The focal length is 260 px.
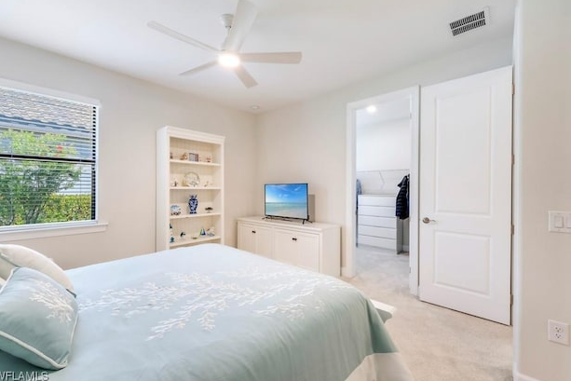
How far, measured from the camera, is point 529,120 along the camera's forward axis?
5.11ft

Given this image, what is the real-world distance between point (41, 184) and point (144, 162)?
103 centimetres

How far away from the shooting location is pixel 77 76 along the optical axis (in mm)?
2788

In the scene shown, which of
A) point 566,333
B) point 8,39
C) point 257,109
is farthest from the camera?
point 257,109

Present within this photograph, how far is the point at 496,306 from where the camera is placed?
7.80 feet

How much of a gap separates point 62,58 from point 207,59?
59.5 inches

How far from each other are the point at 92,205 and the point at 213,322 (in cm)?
270

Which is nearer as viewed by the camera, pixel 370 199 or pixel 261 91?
pixel 261 91

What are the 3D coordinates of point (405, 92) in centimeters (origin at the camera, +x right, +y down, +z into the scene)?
(138, -113, 298)

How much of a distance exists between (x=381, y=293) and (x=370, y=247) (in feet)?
8.21

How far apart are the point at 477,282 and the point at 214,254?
8.05 ft

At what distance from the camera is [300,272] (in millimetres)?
1725

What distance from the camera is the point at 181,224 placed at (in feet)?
12.3

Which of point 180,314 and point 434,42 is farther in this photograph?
point 434,42

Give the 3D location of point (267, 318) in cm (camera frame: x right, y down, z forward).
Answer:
(-8, 56, 113)

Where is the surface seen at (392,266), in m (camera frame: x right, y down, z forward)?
(1.67, 1.19, 4.07)

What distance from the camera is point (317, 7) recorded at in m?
2.00

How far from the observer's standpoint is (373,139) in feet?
19.4

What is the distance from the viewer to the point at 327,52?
104 inches

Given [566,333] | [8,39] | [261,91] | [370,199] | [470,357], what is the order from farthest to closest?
1. [370,199]
2. [261,91]
3. [8,39]
4. [470,357]
5. [566,333]

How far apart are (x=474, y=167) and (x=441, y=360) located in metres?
1.70

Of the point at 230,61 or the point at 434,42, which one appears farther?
the point at 434,42

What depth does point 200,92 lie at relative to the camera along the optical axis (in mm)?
3730
